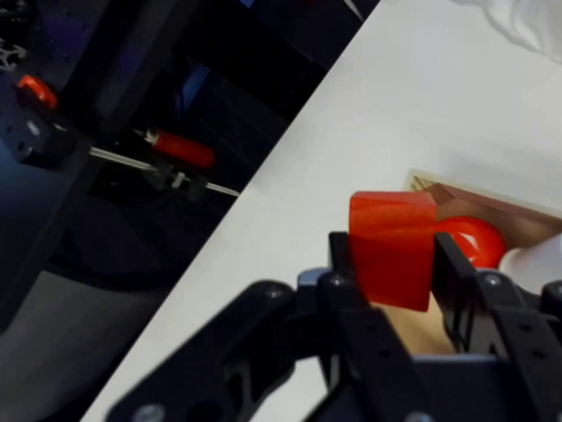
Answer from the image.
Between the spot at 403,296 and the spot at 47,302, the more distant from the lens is the spot at 47,302.
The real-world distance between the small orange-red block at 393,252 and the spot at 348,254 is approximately 0.021 m.
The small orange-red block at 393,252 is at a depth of 0.154 m.
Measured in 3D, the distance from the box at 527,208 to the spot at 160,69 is 0.252 m.
